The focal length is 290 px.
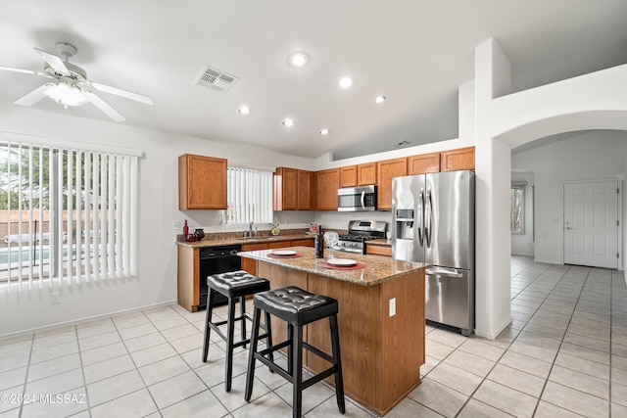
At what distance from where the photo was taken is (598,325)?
3.40 metres

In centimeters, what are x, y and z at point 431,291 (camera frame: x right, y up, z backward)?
(137, -96, -338)

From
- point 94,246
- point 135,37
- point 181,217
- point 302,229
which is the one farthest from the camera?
point 302,229

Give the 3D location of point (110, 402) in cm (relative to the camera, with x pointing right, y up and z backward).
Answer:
(-145, -138, -206)

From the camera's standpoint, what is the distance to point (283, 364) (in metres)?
2.61

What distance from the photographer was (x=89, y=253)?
362 cm

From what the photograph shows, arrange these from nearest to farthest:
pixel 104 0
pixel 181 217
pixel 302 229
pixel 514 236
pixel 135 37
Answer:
1. pixel 104 0
2. pixel 135 37
3. pixel 181 217
4. pixel 302 229
5. pixel 514 236

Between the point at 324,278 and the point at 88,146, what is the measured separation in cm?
337

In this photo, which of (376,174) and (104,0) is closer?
(104,0)

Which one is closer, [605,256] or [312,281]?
[312,281]

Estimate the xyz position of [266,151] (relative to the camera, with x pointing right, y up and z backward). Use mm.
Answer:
(-869, 1080, -5422)

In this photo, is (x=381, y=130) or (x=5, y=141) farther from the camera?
(x=381, y=130)

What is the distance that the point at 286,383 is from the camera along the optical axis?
230 centimetres

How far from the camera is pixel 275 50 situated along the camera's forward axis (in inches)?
112

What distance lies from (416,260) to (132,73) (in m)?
3.66

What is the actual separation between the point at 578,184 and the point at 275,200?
7.17 metres

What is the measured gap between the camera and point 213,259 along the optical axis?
13.4 feet

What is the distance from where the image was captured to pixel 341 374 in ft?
6.29

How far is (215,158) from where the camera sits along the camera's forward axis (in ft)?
14.5

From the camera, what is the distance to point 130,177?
3.91m

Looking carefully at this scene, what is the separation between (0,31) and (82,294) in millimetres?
2785

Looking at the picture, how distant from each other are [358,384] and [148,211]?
352 cm

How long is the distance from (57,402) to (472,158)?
464 centimetres
